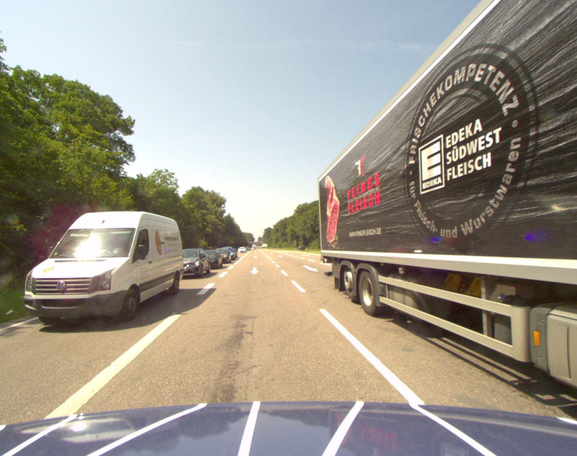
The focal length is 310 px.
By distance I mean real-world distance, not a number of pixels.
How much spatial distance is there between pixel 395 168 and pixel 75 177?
81.4 ft

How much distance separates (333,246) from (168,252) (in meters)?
5.04

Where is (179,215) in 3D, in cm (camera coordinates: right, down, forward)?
(-1962, -213, 5337)

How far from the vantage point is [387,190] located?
5277 mm

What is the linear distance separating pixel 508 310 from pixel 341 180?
4953 millimetres

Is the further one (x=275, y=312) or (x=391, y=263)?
(x=275, y=312)

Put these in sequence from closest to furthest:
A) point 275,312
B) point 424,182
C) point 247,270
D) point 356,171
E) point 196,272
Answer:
point 424,182, point 356,171, point 275,312, point 196,272, point 247,270

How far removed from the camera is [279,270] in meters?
20.0

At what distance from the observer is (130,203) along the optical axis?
3336 centimetres

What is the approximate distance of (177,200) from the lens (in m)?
53.9

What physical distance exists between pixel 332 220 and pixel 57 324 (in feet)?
22.4

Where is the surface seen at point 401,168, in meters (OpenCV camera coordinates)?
(1.64, -0.86, 4.78)

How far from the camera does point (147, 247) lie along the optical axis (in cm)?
746

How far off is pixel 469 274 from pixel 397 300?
1896mm

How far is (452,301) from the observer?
4.62 meters

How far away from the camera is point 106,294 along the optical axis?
5.50 metres

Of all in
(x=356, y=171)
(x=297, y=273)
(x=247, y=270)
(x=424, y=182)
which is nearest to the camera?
(x=424, y=182)

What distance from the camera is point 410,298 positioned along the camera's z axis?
4.63m

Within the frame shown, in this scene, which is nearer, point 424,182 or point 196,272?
point 424,182

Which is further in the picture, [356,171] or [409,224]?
[356,171]

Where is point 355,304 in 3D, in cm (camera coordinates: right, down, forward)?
(152, 178, 716)

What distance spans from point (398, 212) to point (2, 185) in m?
18.1

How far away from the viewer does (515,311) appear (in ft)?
11.6
